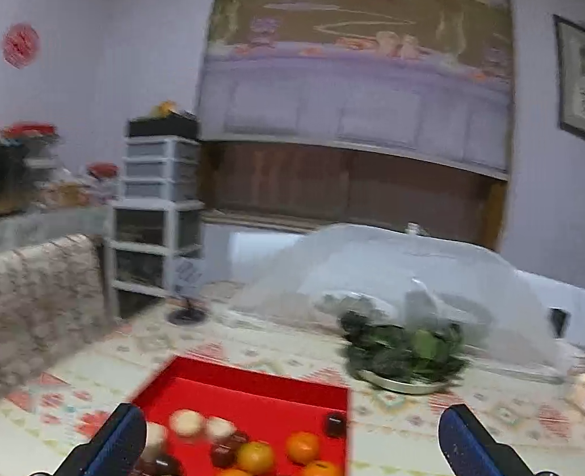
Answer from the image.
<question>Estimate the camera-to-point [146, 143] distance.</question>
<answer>1.5 metres</answer>
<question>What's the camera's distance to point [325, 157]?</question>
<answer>1.7 metres</answer>
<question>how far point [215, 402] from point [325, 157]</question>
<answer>1.5 metres</answer>
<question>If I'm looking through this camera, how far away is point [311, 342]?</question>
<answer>0.6 metres</answer>
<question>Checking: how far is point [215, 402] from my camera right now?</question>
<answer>0.4 metres</answer>
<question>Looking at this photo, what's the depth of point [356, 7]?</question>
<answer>1.5 metres</answer>
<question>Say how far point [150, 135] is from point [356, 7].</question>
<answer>1.2 metres</answer>
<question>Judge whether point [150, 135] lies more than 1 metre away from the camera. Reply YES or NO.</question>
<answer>YES</answer>
